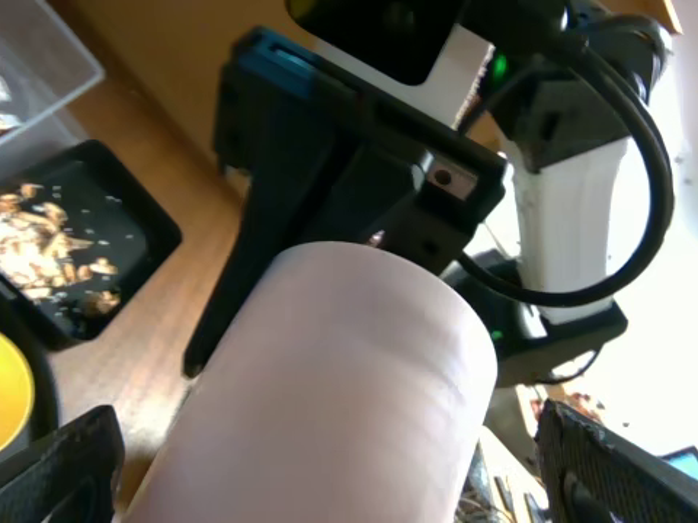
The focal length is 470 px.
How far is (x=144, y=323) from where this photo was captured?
23.84 inches

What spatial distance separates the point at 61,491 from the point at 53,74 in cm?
71.3

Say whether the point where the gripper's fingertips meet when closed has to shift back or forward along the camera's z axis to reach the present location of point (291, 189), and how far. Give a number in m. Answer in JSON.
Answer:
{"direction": "forward", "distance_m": 0.038}

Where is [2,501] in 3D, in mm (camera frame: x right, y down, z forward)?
(-46, 32, 61)

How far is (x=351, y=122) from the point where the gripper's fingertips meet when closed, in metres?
0.09

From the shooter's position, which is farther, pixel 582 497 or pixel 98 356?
pixel 98 356

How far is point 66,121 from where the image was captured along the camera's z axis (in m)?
0.65

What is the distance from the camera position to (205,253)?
2.573 ft

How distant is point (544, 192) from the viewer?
26.8 cm

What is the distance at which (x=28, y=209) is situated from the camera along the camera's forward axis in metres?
0.54

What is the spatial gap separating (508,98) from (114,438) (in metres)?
0.20

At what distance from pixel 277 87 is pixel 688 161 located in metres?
3.57

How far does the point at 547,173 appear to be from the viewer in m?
0.25

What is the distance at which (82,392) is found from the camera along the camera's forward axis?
490mm

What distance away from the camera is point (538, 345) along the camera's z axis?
0.38m

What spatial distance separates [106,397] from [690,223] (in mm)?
3639

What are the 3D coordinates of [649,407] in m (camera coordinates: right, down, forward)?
(2.261, 1.102, 3.604)

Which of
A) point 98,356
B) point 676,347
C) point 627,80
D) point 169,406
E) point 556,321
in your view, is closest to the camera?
point 627,80

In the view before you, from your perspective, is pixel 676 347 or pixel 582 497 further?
pixel 676 347

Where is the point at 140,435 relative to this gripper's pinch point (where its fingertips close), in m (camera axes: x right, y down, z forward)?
(-0.233, 0.163, 0.429)

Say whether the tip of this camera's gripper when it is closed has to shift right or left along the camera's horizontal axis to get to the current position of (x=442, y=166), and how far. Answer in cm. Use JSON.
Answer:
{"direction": "right", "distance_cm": 3.5}

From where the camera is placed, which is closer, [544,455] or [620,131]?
[544,455]

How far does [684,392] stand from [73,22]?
4.26m

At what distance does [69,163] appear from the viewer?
620 mm

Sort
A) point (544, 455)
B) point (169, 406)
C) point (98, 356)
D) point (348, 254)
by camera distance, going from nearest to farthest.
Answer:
1. point (544, 455)
2. point (348, 254)
3. point (98, 356)
4. point (169, 406)

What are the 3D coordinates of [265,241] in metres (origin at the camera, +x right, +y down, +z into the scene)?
(-0.023, -0.005, 0.131)

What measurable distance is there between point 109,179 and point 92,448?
0.66 metres
